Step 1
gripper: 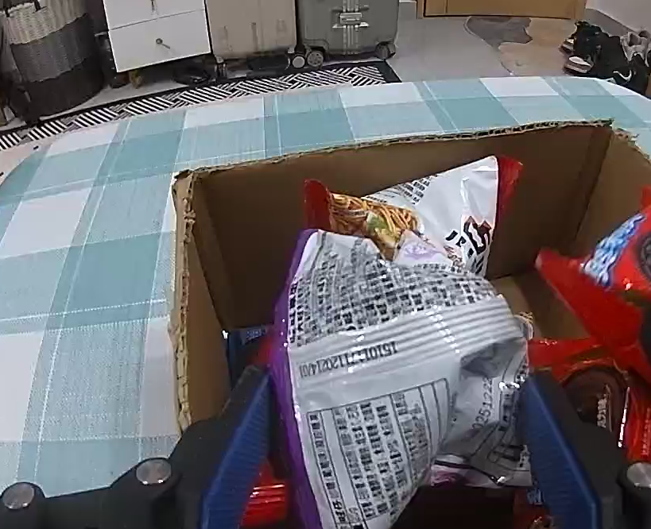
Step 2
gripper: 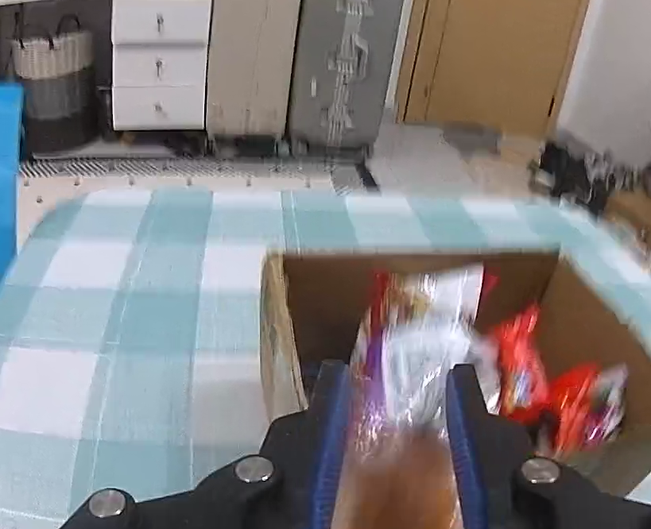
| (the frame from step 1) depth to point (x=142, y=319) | 14 inches |
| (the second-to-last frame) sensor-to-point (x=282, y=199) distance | 10 inches |
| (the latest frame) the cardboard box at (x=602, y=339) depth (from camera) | 13 inches |
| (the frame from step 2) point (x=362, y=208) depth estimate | 28 inches |
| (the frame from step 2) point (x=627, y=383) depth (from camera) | 12 inches |
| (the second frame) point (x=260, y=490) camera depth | 3 inches |
